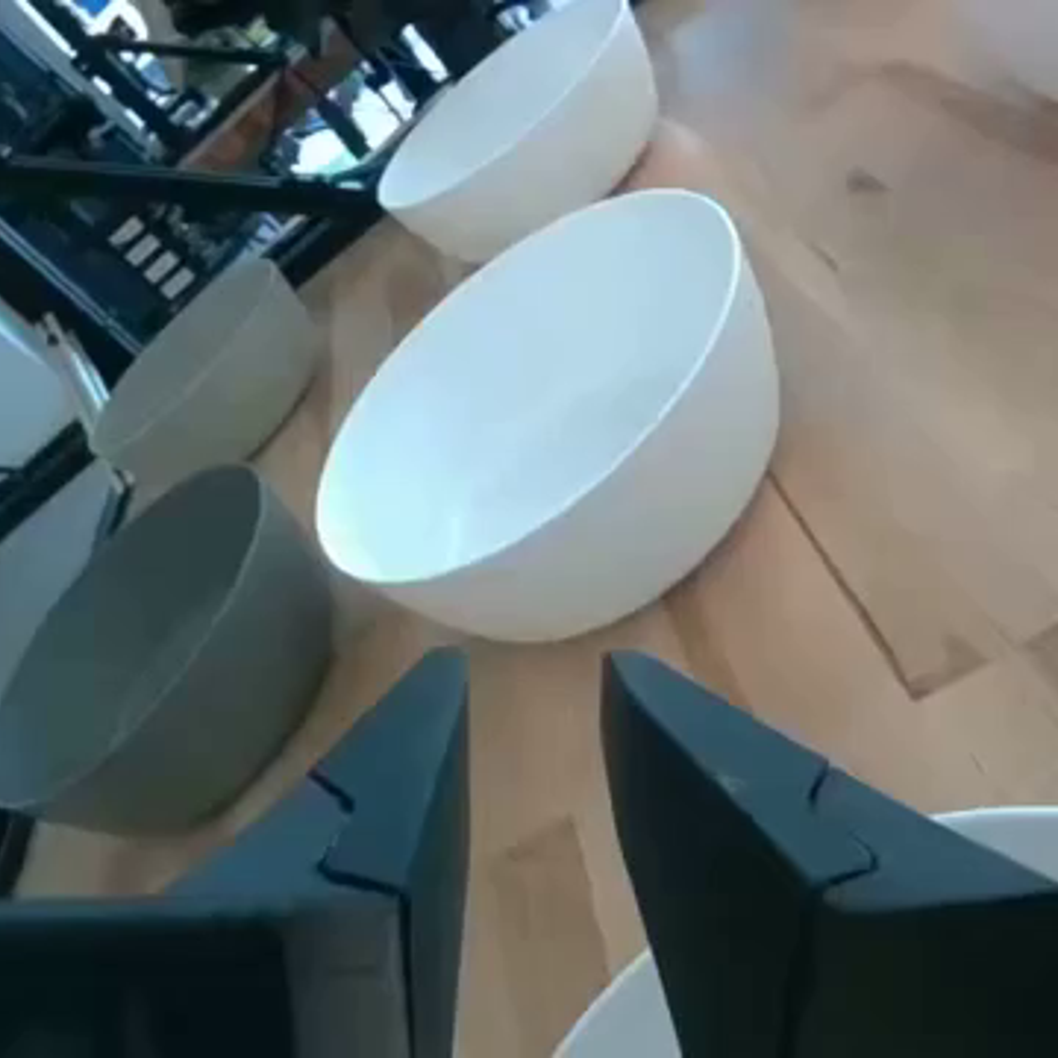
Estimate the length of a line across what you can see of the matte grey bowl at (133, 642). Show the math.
True span: about 13.2 cm
Edge pixels: (50, 819), (294, 521)
Apparent span = sqrt((294 - 50)^2 + (819 - 521)^2) = 385 px
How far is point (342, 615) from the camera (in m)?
0.385
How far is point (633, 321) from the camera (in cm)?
34.9
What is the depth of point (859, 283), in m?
0.310
